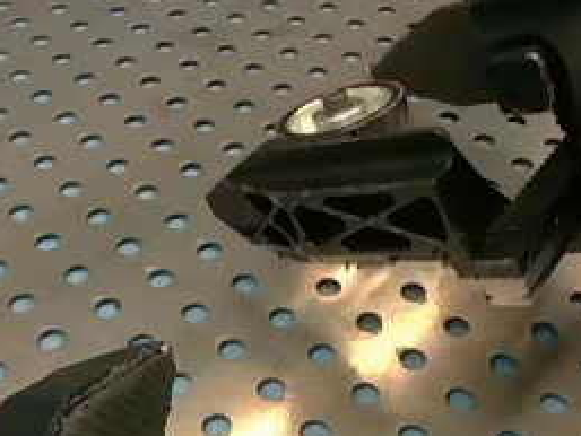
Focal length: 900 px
The image puts the spot at pixel (432, 161) at a depth of 173 mm.
Looking through the camera, the spot at pixel (496, 344) is about 234 mm away.
Between the spot at pixel (270, 233) and the spot at pixel (21, 204), the one that comes first in depth is the spot at pixel (270, 233).
In this image, the depth of the metal roller at (344, 111) is roughly 233 mm.
The spot at pixel (265, 134) appears at a camera distance of 301 mm.
Of the spot at pixel (91, 380) and the spot at pixel (545, 321), the one in front from the camera's view is the spot at pixel (91, 380).
